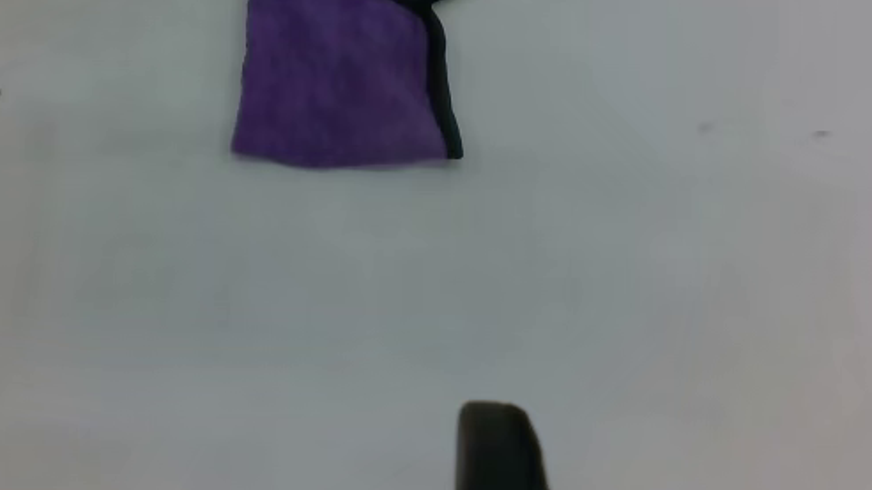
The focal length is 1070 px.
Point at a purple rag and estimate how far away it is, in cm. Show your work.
Location: (345, 84)
Edge pixels: (245, 64), (445, 65)
Size in the image = sqrt((445 - 245)^2 + (65 - 64)^2) = 200 px
Real size: about 10.6 cm
Distance = focal length * real size / size in the image = 1070 * 10.6 / 200 = 56.7 cm
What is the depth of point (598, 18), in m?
0.59
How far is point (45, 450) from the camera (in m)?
0.47
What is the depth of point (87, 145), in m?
0.55
